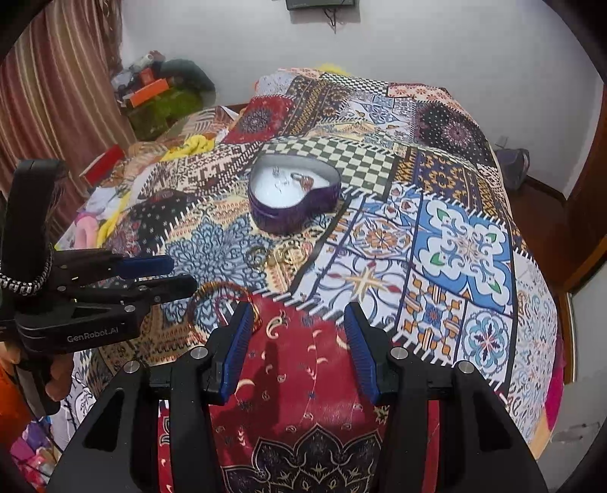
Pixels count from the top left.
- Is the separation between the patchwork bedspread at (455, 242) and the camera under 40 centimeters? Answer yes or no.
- yes
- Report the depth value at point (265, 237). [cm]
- 22.7 centimeters from the camera.
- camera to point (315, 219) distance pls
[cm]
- It's 24.3 centimeters away.
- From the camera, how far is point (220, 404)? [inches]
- Its depth is about 2.5 inches.
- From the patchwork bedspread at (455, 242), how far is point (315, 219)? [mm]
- That's roughly 154 millimeters.
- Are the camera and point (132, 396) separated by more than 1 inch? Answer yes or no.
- yes
